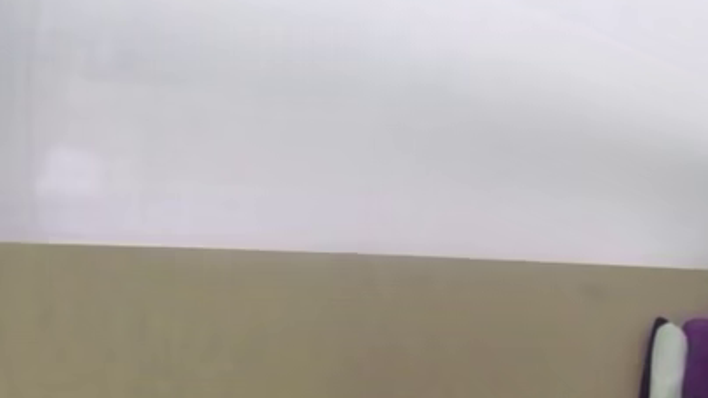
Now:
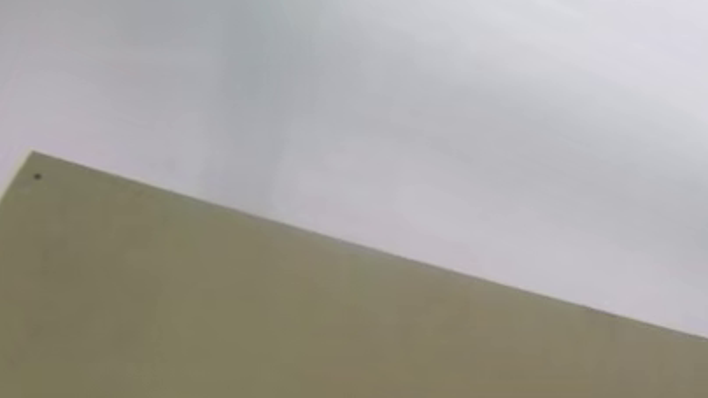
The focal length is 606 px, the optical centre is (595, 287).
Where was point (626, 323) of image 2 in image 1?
[378, 266]
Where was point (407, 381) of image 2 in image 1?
[147, 388]
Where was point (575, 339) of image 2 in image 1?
[320, 297]
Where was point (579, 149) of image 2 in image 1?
[297, 89]
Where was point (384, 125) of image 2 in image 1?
[96, 111]
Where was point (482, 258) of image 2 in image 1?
[230, 221]
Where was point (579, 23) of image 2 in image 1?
out of view
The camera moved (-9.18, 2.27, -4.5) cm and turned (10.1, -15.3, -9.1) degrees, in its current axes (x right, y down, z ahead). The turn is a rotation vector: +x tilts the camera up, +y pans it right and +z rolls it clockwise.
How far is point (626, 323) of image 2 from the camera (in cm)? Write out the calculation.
Match in image 1: (378, 266)
Lens distortion: too large to triangulate
Depth ≈ 64.7 cm
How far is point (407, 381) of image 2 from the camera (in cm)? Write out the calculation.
Match in image 1: (147, 388)
Lens distortion: too large to triangulate
Depth ≈ 45.9 cm
